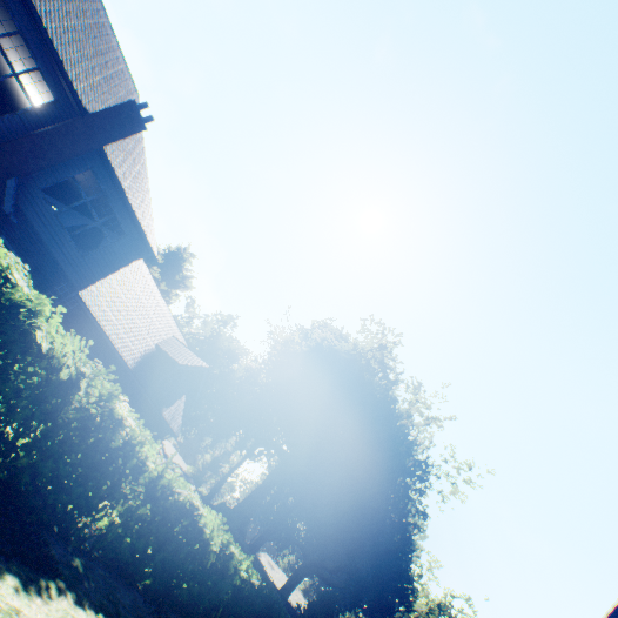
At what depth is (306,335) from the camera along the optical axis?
178 feet

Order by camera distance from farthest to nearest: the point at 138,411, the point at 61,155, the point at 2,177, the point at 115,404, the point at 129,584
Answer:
the point at 138,411 → the point at 61,155 → the point at 2,177 → the point at 129,584 → the point at 115,404

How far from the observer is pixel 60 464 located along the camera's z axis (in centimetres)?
634

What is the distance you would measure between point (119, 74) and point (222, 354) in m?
53.6

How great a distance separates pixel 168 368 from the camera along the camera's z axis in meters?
20.0

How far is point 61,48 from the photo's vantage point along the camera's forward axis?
12.2m

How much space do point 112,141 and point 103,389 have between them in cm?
1064

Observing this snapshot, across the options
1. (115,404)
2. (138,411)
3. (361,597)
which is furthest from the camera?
(361,597)

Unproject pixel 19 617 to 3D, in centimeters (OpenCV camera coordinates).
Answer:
(-343, 366, 419)

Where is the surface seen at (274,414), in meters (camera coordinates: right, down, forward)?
(-4.44, 13.53, 47.33)

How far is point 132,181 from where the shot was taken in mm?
15600

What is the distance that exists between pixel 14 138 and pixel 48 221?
2.75 m

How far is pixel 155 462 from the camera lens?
8.63 meters

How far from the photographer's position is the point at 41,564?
5.45 metres

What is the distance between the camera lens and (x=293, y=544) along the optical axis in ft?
172

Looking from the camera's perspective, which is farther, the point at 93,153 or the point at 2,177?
the point at 93,153

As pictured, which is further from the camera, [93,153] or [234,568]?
[93,153]

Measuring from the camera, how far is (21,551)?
17.0 ft

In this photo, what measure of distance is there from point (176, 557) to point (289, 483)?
45.7 meters

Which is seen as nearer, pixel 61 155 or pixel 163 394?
pixel 61 155

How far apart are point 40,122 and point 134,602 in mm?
14335

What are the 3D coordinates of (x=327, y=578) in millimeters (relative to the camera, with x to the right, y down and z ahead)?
(2549, 38168, 51909)

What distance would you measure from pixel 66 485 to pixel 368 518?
47.0 meters
